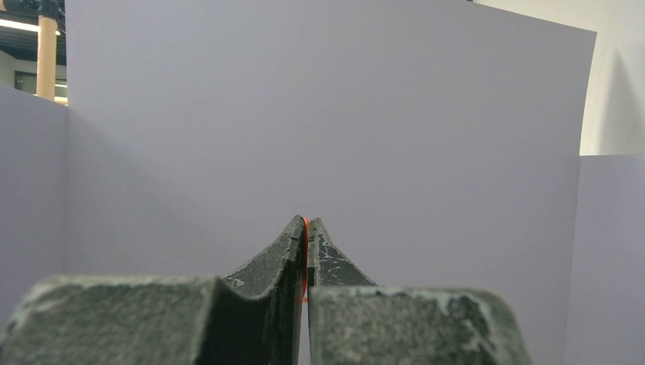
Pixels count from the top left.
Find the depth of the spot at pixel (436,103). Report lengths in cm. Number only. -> 71
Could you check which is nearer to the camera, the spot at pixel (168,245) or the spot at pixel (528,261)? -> spot at pixel (168,245)
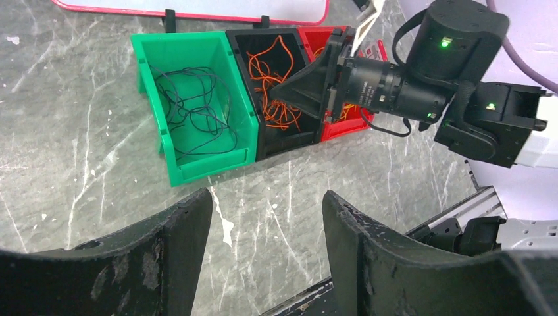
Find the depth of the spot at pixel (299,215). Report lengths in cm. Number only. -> 45
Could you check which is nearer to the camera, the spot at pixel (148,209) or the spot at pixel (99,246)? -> spot at pixel (99,246)
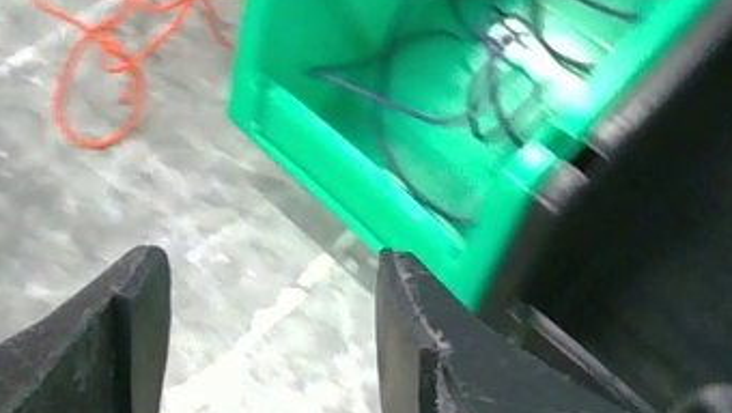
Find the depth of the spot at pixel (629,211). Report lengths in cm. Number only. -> 31
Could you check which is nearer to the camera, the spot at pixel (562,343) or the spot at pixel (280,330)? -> spot at pixel (562,343)
